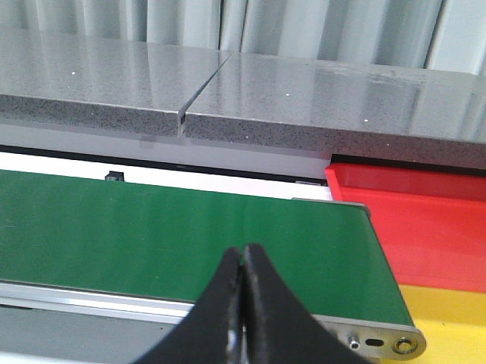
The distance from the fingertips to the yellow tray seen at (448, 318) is 29 centimeters.
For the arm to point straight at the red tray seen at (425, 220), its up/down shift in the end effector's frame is 15 centimeters down.
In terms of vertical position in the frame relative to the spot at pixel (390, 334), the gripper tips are further up.
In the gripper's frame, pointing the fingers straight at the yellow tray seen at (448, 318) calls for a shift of 18 centimeters to the right and 16 centimeters down.
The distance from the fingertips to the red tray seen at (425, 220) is 43 centimeters.
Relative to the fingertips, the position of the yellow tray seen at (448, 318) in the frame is lower.
